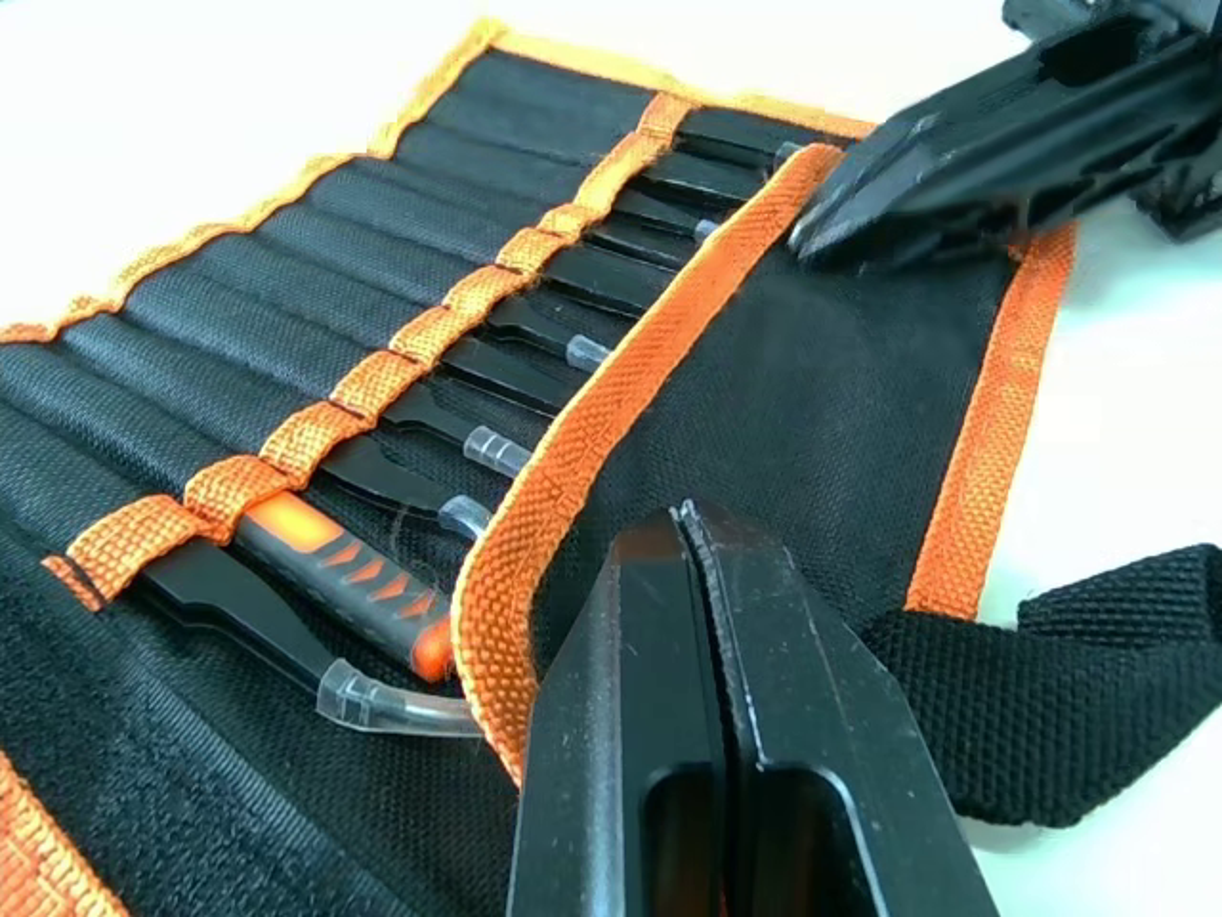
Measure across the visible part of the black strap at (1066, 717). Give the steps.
True span ~ 2.7 cm
Edge pixels: (1041, 594), (1087, 814)
Span in pixels = sqrt((1087 - 1041)**2 + (814 - 594)**2) = 225 px
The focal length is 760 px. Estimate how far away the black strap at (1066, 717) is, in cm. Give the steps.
Distance = focal length * true span / span in pixels = 760 * 2.7 / 225 = 9.1 cm
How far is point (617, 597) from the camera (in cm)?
6.8
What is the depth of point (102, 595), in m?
0.090
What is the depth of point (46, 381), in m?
0.116
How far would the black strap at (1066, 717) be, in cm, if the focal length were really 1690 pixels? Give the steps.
Distance = focal length * true span / span in pixels = 1690 * 2.7 / 225 = 20.3 cm
